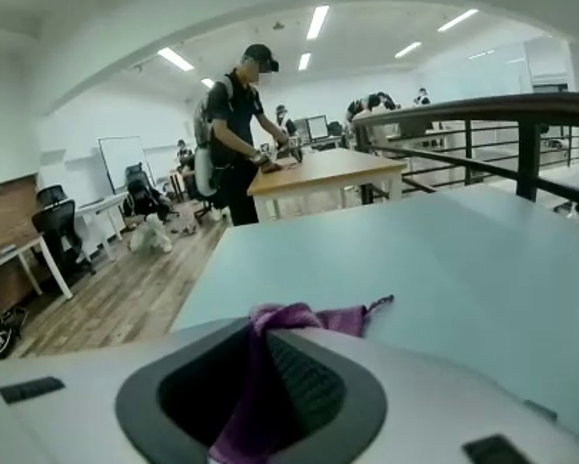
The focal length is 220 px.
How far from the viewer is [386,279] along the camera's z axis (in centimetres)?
32.3

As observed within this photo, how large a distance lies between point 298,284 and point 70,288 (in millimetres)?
2936

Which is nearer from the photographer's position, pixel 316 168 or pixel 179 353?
pixel 179 353

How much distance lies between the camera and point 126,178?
313.3 cm

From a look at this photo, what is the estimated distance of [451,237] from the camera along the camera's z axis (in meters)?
0.381

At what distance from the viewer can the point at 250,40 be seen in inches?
143.36

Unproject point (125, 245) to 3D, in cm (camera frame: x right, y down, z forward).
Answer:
(-247.2, 25.8, 271.1)

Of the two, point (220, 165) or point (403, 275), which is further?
point (220, 165)

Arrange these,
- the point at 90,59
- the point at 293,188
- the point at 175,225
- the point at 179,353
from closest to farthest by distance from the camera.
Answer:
1. the point at 179,353
2. the point at 293,188
3. the point at 90,59
4. the point at 175,225

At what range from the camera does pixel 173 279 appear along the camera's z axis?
182.3 centimetres

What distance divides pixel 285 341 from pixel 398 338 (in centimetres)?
20.3

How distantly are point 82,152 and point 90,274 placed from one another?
6.347ft

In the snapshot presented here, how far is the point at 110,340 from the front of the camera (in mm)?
1156

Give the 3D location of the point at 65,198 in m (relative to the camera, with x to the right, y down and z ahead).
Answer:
(-2.343, -0.302, 1.529)

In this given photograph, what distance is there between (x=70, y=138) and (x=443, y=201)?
4118 millimetres

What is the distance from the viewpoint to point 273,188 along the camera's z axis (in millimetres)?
1035

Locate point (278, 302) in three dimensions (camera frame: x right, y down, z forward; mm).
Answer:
(-15, 105, 315)

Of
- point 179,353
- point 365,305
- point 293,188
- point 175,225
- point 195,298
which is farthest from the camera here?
point 175,225

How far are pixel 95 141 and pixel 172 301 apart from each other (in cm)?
319.3

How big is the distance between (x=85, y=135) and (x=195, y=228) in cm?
242.8

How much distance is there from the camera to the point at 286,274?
0.376 meters

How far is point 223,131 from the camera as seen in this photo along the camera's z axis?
3.973 ft

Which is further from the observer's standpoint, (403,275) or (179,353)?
(403,275)
